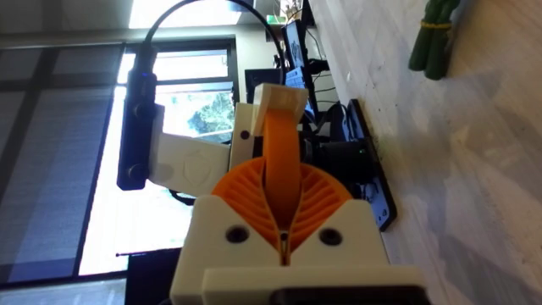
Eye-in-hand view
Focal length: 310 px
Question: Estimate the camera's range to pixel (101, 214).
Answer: 220 cm

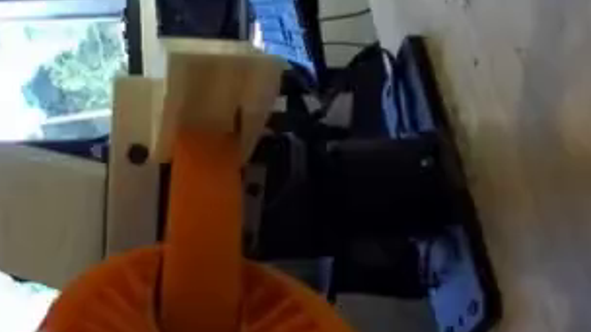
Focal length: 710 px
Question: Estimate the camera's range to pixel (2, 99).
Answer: 263 cm

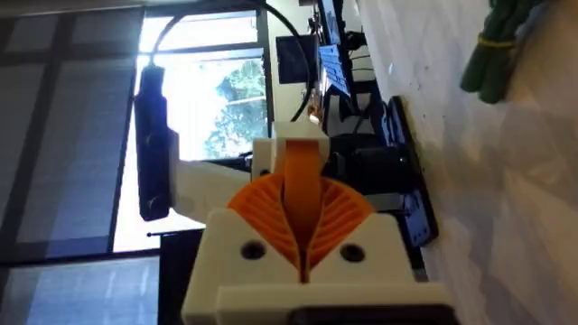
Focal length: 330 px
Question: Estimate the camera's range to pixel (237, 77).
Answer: 279 cm

